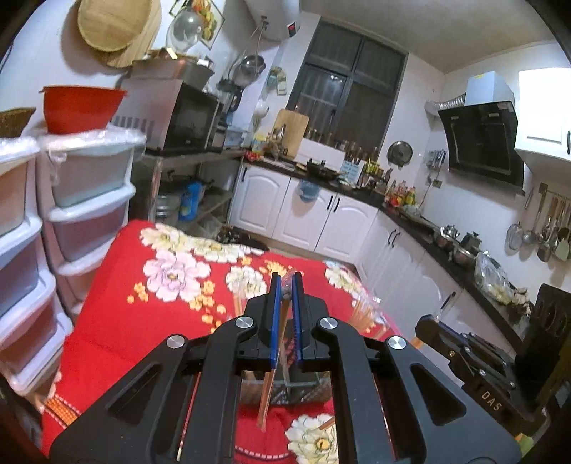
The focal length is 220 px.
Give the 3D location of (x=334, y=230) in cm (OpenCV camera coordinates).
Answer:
(44.3, 2.1, 192.3)

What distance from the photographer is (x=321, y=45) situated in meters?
1.885

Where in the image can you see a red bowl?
(82, 107)

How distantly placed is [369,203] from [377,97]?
134.1cm

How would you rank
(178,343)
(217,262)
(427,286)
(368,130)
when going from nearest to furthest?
(178,343), (217,262), (427,286), (368,130)

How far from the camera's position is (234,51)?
1383 mm

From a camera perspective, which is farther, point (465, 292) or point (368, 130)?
point (368, 130)

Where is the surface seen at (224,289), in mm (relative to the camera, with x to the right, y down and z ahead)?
(-144, 145, 494)

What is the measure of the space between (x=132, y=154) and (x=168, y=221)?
1.117ft

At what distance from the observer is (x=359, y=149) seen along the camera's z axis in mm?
2200

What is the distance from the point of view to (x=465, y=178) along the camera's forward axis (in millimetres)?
1380

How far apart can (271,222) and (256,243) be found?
0.781 feet

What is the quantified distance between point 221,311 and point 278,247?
1604 mm

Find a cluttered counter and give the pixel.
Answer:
(410, 214)

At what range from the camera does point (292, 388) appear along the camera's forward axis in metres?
0.239

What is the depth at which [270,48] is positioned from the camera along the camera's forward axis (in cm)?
159.0

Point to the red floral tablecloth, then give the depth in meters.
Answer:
(118, 286), 0.363 meters

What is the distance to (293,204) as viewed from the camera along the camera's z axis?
1.862 metres

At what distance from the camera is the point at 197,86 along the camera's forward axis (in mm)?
694

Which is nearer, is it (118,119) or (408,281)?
(118,119)
